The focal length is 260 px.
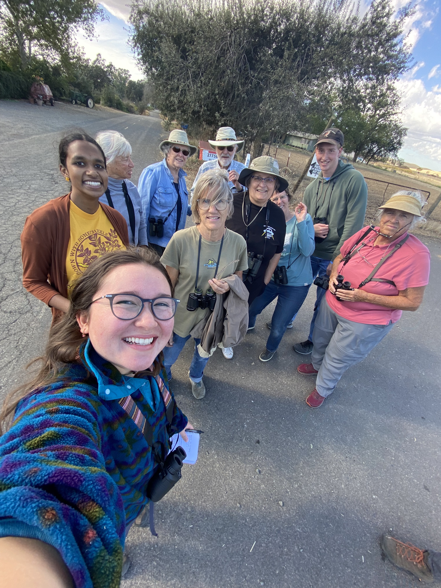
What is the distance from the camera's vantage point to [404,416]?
2795 mm

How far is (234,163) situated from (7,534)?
13.7 ft

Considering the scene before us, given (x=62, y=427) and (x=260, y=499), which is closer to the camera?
(x=62, y=427)

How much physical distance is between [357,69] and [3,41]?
1184 inches

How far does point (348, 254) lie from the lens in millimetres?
2428

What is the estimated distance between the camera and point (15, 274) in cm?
333

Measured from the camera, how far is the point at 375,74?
9531 mm

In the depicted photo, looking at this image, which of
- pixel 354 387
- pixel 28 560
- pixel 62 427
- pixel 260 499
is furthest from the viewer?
pixel 354 387

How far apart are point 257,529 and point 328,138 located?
11.5 ft

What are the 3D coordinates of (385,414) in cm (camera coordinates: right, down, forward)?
(178, 130, 277)

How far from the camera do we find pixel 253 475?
199 cm

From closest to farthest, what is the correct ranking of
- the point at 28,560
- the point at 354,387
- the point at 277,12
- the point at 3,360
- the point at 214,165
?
the point at 28,560
the point at 3,360
the point at 354,387
the point at 214,165
the point at 277,12

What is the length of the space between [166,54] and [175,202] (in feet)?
34.3

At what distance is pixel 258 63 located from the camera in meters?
9.21

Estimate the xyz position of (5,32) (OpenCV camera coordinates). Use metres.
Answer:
(-18.43, -22.42, 22.06)

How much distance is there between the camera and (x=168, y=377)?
8.39 ft

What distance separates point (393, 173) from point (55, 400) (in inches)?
1625

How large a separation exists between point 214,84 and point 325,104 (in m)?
4.11

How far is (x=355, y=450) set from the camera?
235 cm

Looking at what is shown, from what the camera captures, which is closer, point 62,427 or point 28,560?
point 28,560

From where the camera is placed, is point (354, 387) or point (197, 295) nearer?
point (197, 295)

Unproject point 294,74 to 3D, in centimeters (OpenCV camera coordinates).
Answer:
(258, -767, 898)

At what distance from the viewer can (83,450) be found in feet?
2.36
